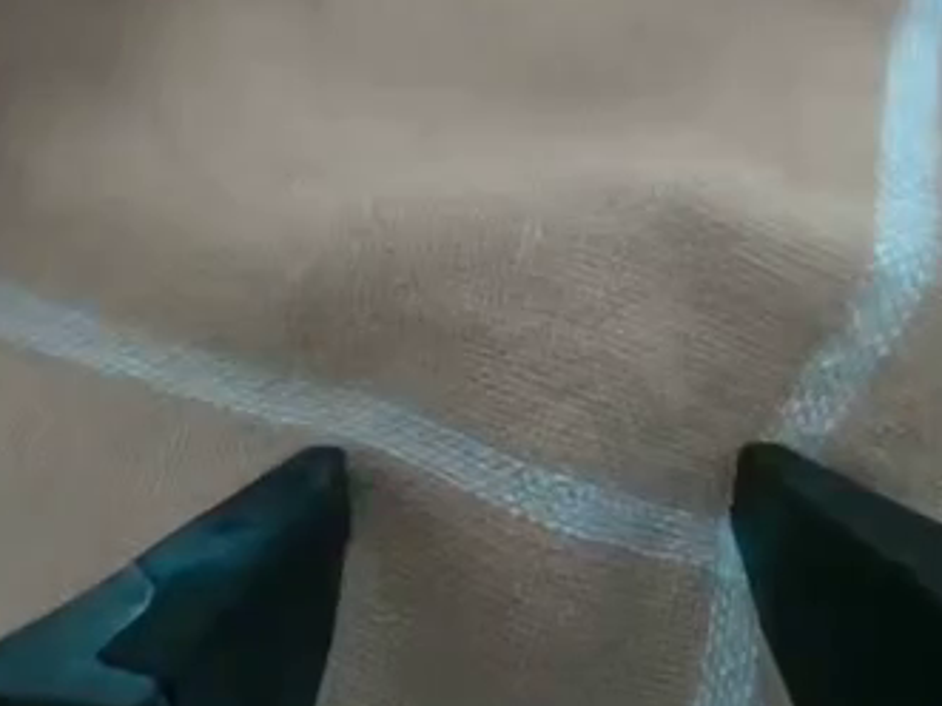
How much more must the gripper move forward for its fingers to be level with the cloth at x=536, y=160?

about 1.9 cm

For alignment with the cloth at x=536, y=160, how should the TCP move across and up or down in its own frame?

left: 0.2 cm, up: 3.7 cm

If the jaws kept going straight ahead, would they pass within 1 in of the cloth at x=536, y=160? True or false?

false

